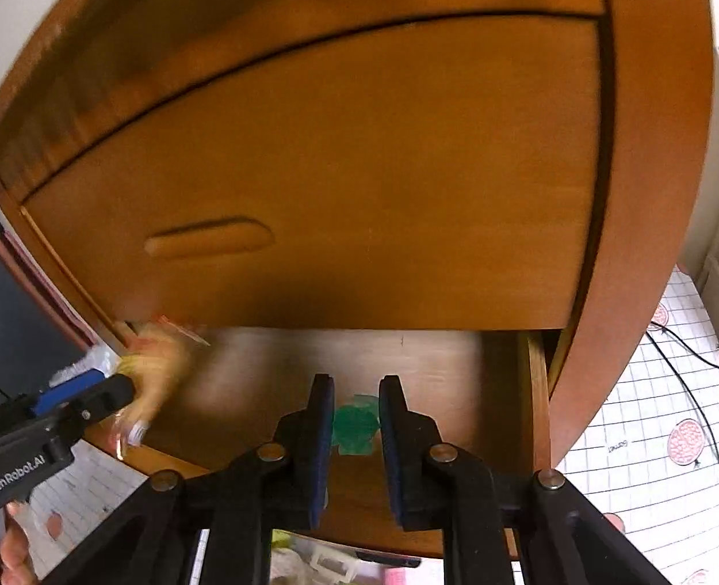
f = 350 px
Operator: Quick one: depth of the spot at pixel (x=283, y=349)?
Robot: ~339 mm.
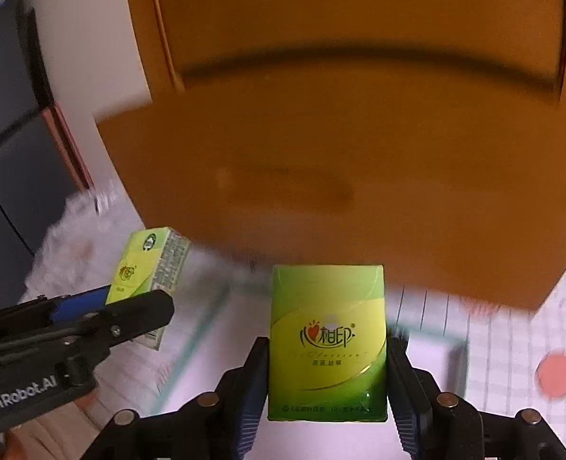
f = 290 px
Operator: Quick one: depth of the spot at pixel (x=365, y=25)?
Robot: ~186 mm.
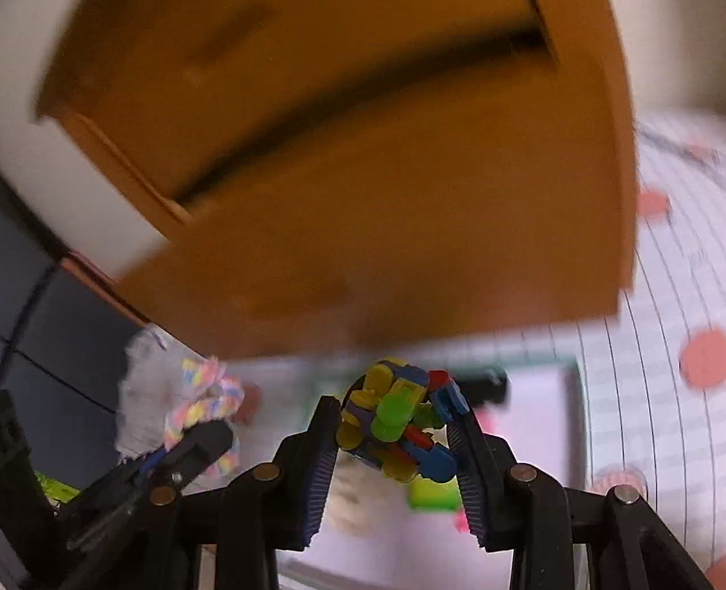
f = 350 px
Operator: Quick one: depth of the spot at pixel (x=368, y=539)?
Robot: ~285 mm.
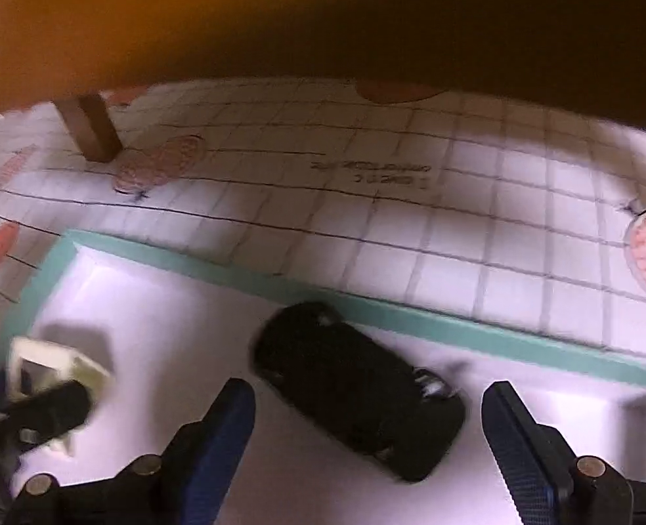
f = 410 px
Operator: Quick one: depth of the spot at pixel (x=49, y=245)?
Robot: ~241 mm.
